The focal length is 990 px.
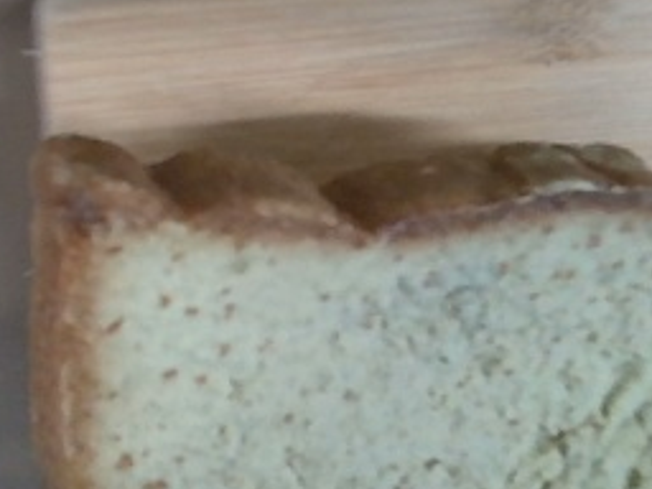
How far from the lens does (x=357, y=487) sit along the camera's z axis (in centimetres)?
15.1

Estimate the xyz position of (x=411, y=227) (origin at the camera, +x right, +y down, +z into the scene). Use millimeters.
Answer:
(11, -2, 133)

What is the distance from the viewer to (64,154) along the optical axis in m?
0.124

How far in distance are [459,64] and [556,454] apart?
0.075m

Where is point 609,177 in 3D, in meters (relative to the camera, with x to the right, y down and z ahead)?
(0.040, -0.010, 0.148)

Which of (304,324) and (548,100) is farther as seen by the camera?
(548,100)

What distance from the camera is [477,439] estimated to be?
155 millimetres

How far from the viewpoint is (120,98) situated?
17.6 cm

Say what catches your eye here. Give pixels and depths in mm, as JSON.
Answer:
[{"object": "bread slice", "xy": [408, 418], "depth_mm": 148}]

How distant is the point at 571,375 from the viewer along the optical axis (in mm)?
156

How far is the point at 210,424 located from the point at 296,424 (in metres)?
0.013

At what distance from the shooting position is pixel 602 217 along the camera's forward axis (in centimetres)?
14.5

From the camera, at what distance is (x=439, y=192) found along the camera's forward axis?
13.9cm

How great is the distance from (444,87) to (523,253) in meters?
0.061

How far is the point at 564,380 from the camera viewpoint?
0.511 ft

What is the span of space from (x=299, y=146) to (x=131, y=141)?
0.106ft
